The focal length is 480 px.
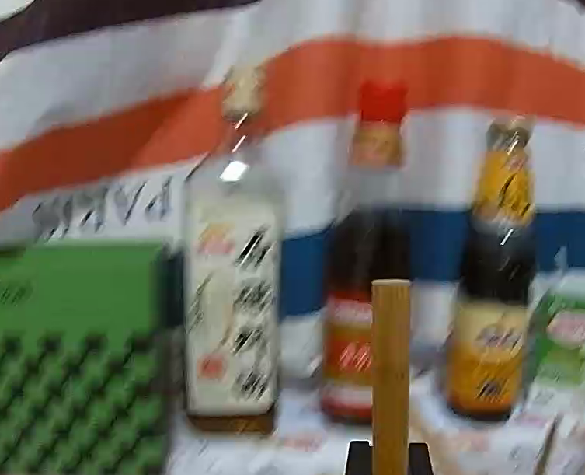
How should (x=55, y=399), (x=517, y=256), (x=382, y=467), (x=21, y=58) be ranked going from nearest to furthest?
(x=382, y=467) → (x=55, y=399) → (x=21, y=58) → (x=517, y=256)

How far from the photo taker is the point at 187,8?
34.4 cm

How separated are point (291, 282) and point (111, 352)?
5.86 inches

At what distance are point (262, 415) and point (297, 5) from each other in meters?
0.30

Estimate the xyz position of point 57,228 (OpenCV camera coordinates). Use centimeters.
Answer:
(-20.1, -1.6, 37.3)

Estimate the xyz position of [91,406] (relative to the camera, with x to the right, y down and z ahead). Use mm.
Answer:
(-119, 90, 246)

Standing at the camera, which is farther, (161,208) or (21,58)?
(161,208)

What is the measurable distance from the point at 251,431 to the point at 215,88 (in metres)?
0.28

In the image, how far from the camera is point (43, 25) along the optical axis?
0.27 metres

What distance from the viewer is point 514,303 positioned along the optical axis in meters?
0.33

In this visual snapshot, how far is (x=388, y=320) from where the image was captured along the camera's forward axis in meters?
0.08

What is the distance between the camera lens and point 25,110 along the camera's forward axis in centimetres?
29.1

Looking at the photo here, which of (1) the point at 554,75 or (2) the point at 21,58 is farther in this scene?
(1) the point at 554,75

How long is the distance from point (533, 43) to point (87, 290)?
383 mm

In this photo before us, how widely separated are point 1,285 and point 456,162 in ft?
1.06

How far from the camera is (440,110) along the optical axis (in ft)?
1.17

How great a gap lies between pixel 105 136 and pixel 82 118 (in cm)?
2.8

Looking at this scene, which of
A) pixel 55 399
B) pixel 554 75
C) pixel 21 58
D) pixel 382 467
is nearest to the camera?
pixel 382 467

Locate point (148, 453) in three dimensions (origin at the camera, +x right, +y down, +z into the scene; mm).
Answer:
(-90, 122, 254)

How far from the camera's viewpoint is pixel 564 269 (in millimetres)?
390

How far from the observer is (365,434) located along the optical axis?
32.3 centimetres

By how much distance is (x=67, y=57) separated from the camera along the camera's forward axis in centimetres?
29.2

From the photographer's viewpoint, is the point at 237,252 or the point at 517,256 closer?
the point at 237,252
